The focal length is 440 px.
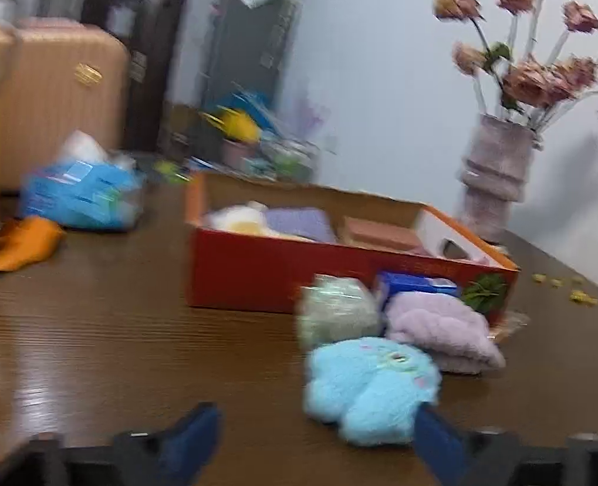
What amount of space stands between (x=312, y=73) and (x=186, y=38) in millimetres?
2490

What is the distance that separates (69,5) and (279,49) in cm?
245.0

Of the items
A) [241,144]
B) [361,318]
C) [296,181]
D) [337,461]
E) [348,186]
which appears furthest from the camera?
[241,144]

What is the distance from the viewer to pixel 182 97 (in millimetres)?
4433

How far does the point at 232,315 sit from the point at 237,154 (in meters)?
2.542

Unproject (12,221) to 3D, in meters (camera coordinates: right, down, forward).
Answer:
(-0.318, -0.034, 0.413)

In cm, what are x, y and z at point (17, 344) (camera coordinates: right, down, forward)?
(-20.1, 6.4, 25.9)

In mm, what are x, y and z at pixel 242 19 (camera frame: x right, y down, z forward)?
(-408, -1607, 2826)

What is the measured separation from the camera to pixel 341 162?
2.003 meters

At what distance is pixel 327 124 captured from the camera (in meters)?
2.191

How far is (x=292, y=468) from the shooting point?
0.215 meters

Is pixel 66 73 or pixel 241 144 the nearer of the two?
pixel 66 73

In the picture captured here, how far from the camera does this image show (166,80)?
436.8 cm

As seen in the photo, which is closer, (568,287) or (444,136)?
(568,287)

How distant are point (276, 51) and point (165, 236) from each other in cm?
284.6

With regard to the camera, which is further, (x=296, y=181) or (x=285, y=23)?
(x=285, y=23)

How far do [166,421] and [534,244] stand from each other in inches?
36.61

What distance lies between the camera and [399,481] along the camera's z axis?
21.6 cm

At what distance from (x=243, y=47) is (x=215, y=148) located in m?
0.769

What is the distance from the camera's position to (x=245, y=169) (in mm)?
2646

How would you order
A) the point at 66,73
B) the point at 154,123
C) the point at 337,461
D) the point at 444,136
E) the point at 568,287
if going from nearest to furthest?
the point at 337,461
the point at 66,73
the point at 568,287
the point at 444,136
the point at 154,123

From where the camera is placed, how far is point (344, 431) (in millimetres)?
236

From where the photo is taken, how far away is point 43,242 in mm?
396
